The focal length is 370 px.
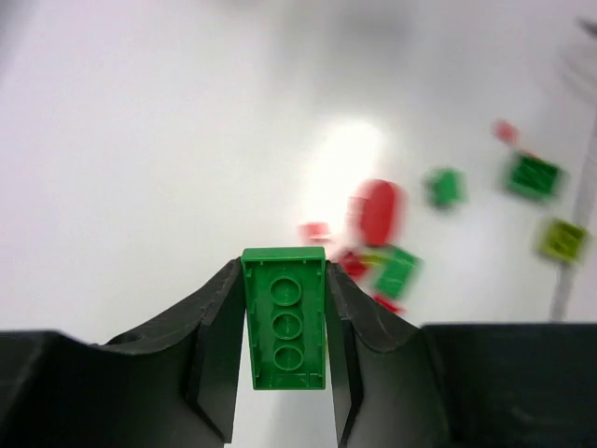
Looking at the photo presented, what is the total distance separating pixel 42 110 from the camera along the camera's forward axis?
16.39 inches

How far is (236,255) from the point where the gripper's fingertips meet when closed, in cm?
23.5

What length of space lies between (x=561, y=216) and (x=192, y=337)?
0.386 metres

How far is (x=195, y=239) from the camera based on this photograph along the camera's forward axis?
0.382m

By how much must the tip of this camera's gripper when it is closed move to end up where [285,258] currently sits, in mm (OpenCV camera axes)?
(1, -6, -14)

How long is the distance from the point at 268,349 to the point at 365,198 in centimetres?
22.4

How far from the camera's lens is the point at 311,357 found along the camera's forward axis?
150mm

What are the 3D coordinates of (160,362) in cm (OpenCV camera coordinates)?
(-2.2, 2.2, 5.7)

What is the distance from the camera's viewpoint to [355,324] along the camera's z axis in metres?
0.083

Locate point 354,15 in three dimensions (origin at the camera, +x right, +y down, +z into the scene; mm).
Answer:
(56, -225, 391)

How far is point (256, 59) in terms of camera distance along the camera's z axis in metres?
0.397

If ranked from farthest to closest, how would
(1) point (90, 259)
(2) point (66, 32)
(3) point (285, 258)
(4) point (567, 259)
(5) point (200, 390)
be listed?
(2) point (66, 32), (1) point (90, 259), (4) point (567, 259), (3) point (285, 258), (5) point (200, 390)

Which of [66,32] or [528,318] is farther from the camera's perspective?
[66,32]

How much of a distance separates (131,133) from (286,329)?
34.6 cm

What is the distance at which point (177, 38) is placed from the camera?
40.9 centimetres

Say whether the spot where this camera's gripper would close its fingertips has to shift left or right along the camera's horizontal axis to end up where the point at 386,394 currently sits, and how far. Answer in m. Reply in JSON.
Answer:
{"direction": "right", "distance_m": 0.019}

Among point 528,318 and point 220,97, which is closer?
point 528,318

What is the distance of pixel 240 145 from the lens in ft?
1.273

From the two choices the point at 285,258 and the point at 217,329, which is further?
the point at 285,258

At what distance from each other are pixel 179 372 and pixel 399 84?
37.8cm

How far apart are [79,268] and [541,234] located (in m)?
0.474

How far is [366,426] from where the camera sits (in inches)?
2.66

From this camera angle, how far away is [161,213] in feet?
1.276

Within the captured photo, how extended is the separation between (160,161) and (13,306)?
0.225 meters

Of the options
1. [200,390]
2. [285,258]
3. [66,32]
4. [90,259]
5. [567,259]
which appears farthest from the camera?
[66,32]

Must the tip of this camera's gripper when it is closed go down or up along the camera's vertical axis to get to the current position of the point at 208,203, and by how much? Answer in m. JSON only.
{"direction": "up", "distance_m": 0.041}

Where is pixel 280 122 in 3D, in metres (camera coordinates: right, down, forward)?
(-0.023, -0.107, 0.386)
